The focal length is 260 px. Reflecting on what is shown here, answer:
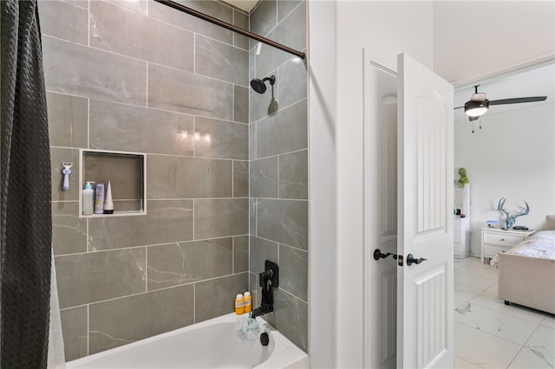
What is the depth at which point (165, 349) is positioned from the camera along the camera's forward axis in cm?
163

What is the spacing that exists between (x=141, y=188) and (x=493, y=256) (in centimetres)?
582

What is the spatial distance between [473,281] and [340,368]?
145 inches

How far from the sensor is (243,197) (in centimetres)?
201

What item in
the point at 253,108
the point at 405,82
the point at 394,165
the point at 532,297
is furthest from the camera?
the point at 532,297

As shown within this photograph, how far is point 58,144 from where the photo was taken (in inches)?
54.6

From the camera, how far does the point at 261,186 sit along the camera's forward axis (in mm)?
1877

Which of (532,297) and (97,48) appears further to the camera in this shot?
(532,297)

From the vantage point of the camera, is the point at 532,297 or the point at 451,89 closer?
the point at 451,89

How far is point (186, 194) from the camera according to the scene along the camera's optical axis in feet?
5.77

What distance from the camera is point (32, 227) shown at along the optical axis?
22.1 inches

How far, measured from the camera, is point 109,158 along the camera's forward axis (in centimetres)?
156

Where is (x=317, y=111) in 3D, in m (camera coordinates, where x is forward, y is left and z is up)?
(1.40, -0.21, 0.39)

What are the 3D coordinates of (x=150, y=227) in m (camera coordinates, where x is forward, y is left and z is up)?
(1.64, 0.79, -0.27)

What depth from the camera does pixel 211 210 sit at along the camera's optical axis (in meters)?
1.86

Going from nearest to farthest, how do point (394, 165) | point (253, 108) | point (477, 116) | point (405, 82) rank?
point (405, 82), point (394, 165), point (253, 108), point (477, 116)

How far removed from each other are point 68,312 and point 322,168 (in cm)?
156

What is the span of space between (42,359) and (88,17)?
5.53ft

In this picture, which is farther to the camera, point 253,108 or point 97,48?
point 253,108

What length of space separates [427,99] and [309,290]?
4.23 ft

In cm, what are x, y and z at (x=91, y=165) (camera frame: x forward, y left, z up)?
(149, 106, 11)

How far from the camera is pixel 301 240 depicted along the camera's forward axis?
5.02ft

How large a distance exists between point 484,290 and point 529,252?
0.78 meters
